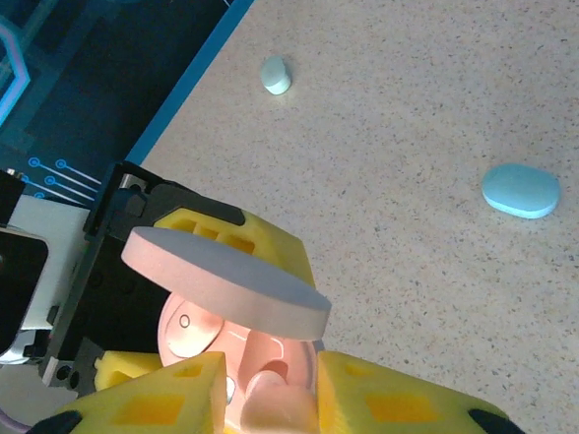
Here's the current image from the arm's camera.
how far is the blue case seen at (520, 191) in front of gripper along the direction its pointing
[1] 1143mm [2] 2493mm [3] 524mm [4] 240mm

4

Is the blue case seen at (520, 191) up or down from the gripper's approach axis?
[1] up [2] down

2

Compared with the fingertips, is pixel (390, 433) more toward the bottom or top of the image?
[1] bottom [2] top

1

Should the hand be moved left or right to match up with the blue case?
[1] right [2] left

1

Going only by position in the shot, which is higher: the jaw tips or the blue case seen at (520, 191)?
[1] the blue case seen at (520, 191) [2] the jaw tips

1

